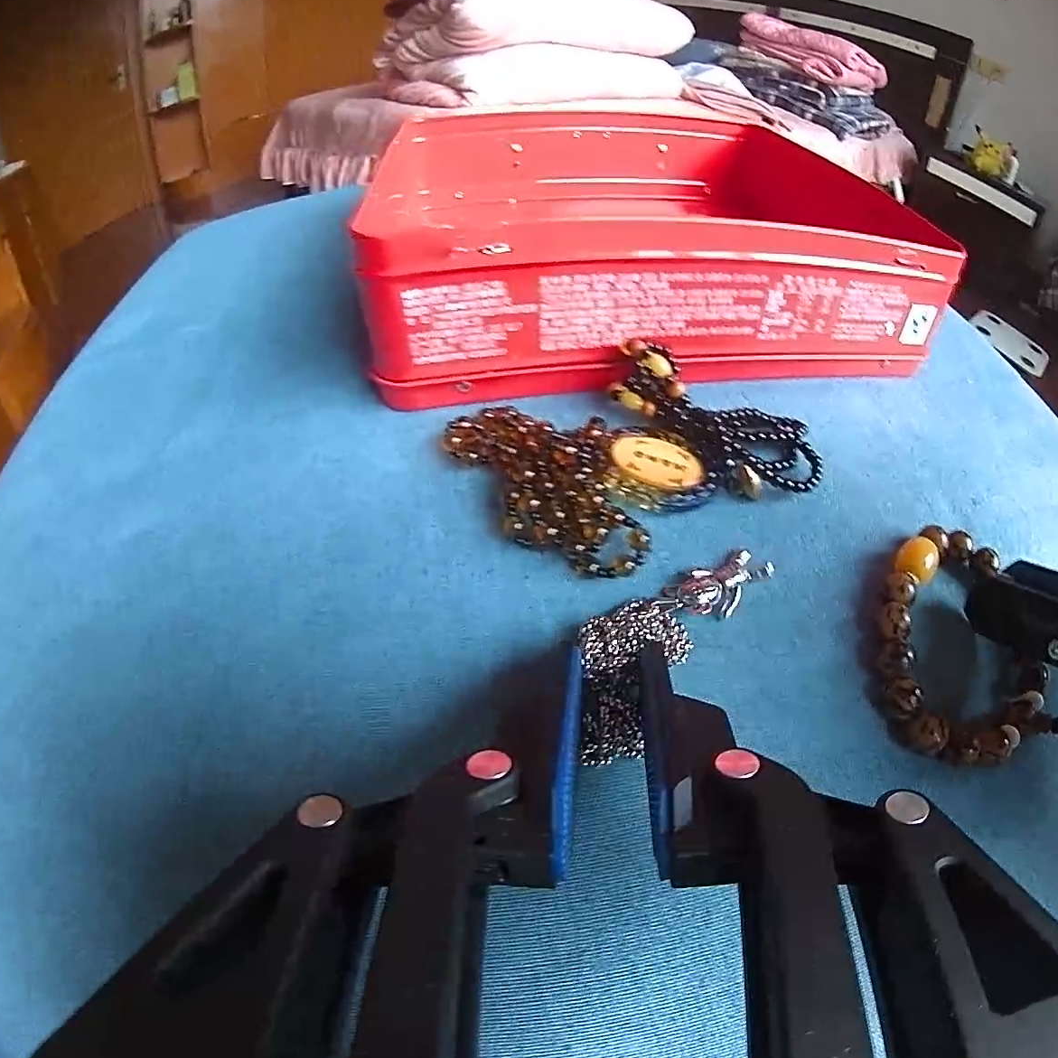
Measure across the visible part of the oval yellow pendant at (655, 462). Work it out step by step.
Real size ~ 3.0 cm
Edges: (611, 444), (702, 481)
Size in the image = sqrt((702 - 611)**2 + (481 - 444)**2) = 98 px
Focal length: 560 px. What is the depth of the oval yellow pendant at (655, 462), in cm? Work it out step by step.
Distance from the camera = focal length * real size / size in the image = 560 * 3.0 / 98 = 17.1 cm
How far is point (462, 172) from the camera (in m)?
0.30
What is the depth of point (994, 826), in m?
0.10
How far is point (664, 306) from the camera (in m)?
0.18
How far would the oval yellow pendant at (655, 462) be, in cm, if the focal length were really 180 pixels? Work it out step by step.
Distance from the camera = focal length * real size / size in the image = 180 * 3.0 / 98 = 5.5 cm
